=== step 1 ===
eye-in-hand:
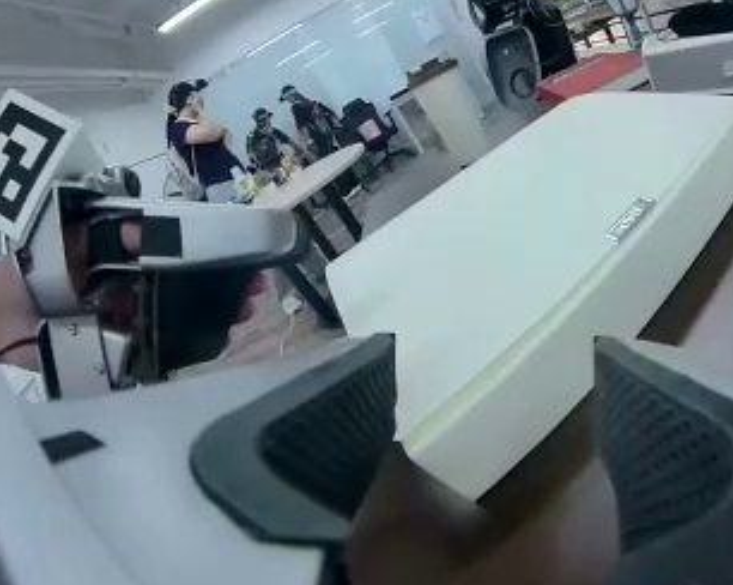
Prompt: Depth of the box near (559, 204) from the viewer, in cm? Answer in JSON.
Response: {"answer_cm": 20}

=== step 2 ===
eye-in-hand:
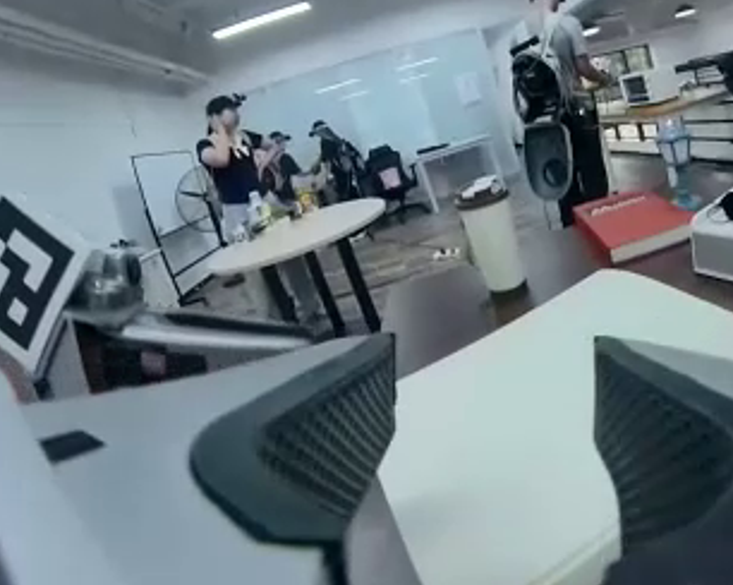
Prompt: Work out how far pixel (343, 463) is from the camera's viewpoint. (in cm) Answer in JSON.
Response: {"answer_cm": 9}

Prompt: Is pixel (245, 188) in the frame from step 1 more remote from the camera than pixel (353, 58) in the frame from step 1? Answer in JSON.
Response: {"answer": false}

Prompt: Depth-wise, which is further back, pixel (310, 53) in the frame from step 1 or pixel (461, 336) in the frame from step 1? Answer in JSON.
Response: {"answer": "pixel (310, 53) in the frame from step 1"}

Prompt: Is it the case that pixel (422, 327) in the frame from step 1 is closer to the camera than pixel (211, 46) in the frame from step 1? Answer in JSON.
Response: {"answer": true}

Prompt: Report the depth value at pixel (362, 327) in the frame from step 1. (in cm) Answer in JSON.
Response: {"answer_cm": 24}

